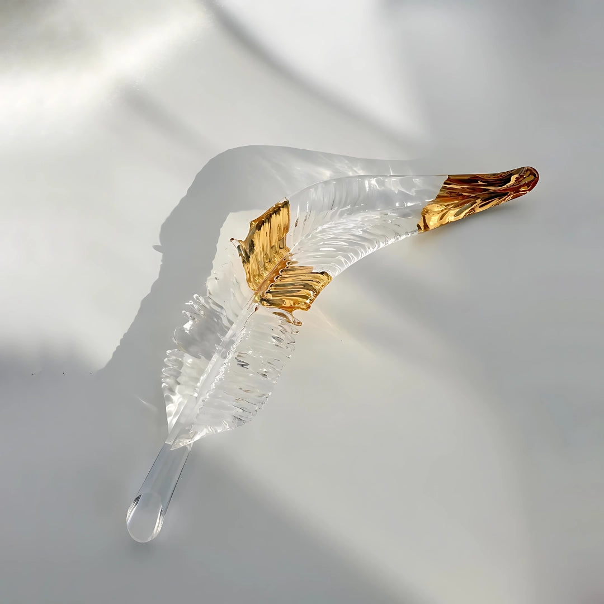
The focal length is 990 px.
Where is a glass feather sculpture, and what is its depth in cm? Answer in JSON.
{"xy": [280, 288], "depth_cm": 51.9}
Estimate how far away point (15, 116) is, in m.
0.581
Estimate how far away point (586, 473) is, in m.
0.490
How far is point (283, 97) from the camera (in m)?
0.635
